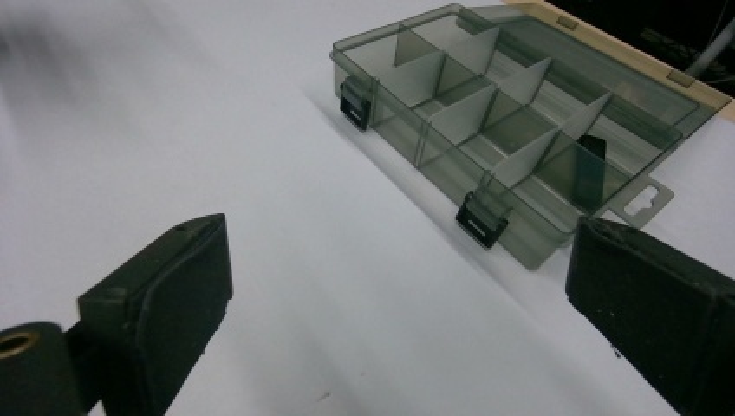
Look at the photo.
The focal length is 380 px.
At what distance from the camera does point [201, 224] appear?
A) 112 mm
B) 80 mm
B)
Tell me how far it is between point [247, 153] and point [515, 214].
A) 78 mm
B) 171 mm
C) 371 mm
B)
What is the Euclidean distance between point [201, 224] and point [441, 174]?
A) 533 mm
B) 937 mm
C) 172 mm
D) 303 mm
C)
Distance of point [628, 371] relative to point [512, 319]?
A) 58 mm
B) 93 mm
A)
Check whether the distance from the camera to point [247, 153] exceeds 100 mm.
A) No
B) Yes
B)
Distance of point [515, 214] from camera < 400 mm?
A) Yes
B) No
A)
Given point [512, 319] and point [441, 174], return the one closer to the camera.
A) point [512, 319]
B) point [441, 174]
A)
